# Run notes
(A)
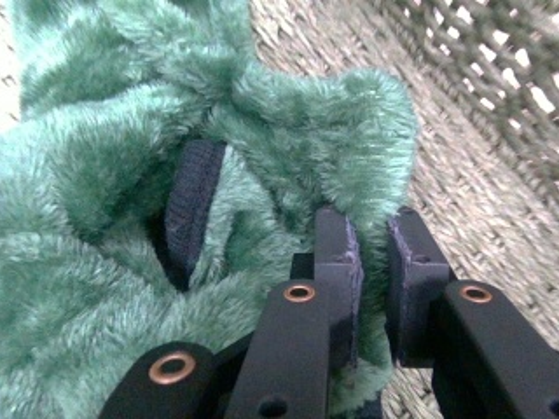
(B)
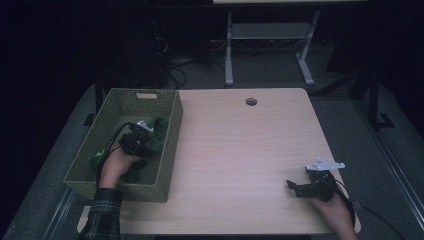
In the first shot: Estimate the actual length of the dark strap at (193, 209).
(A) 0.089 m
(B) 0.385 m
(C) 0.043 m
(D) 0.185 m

(C)

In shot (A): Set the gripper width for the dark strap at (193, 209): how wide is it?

0.012 m

